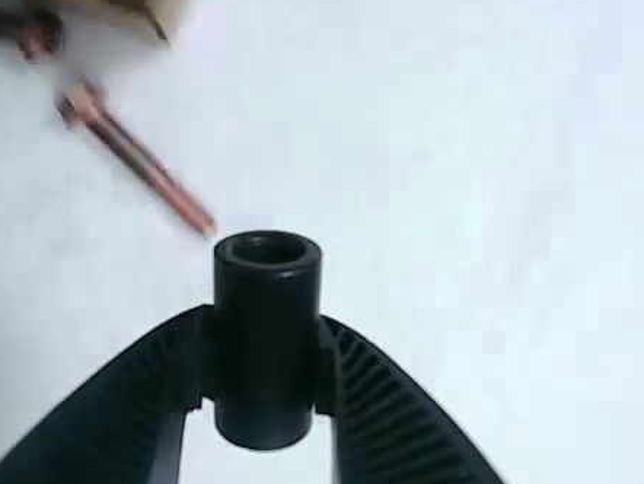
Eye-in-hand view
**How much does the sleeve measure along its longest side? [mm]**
44

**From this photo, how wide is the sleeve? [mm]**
22

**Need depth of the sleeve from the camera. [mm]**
121

